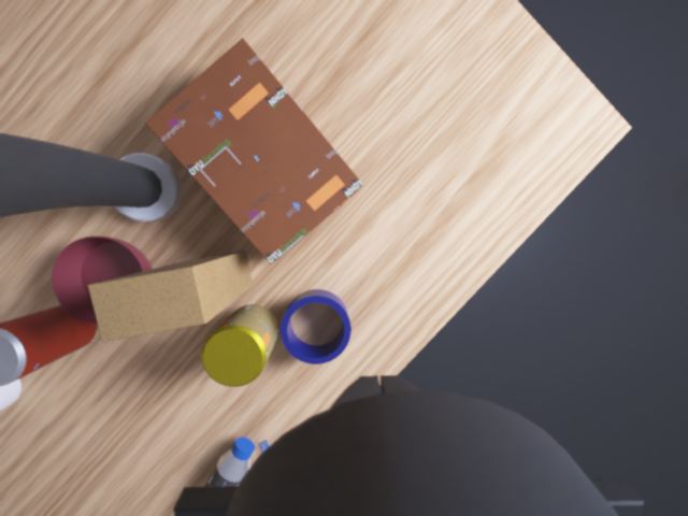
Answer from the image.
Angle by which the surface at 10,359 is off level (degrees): 0
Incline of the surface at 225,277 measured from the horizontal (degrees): 90
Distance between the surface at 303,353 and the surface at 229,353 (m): 0.109
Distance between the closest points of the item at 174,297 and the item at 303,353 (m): 0.059
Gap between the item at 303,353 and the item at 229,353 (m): 0.009
